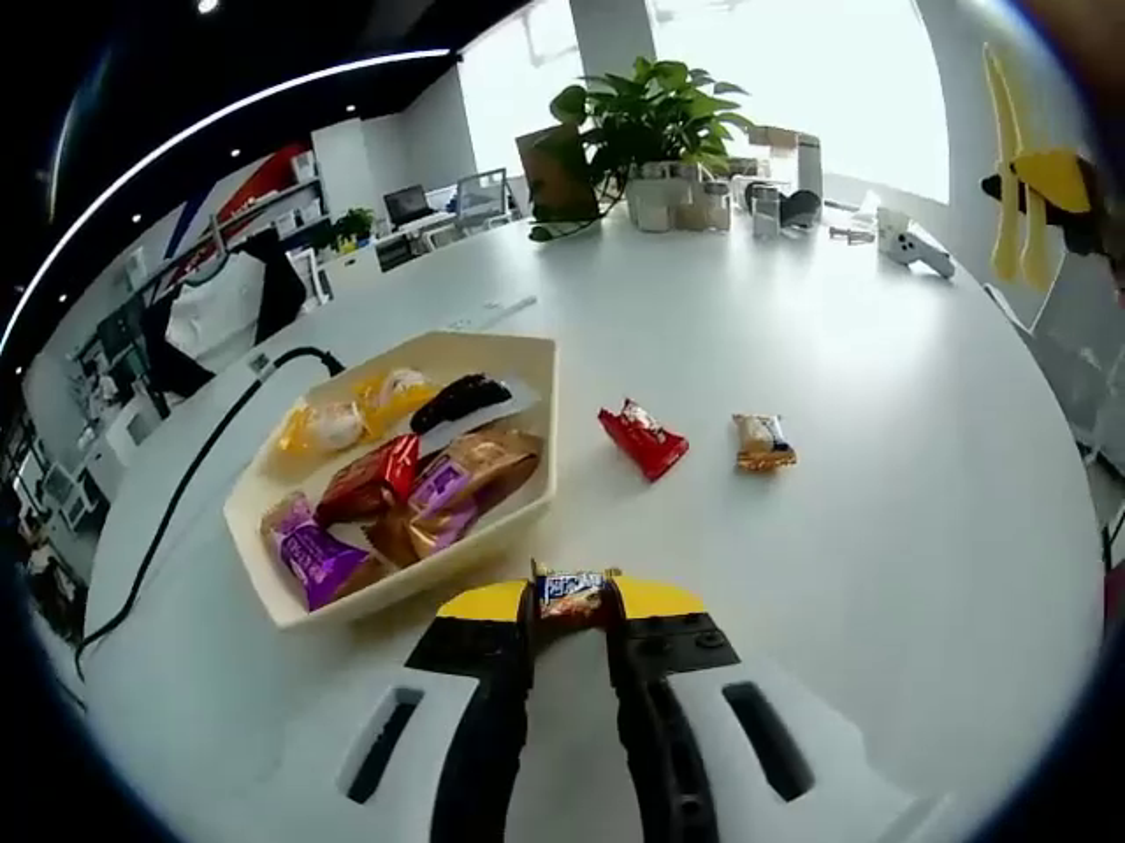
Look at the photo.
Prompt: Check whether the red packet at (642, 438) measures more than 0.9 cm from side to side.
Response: yes

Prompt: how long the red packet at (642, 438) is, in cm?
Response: 3.4 cm

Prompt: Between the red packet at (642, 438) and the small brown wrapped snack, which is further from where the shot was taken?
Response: the red packet

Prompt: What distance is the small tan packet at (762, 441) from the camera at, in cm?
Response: 15.0 cm

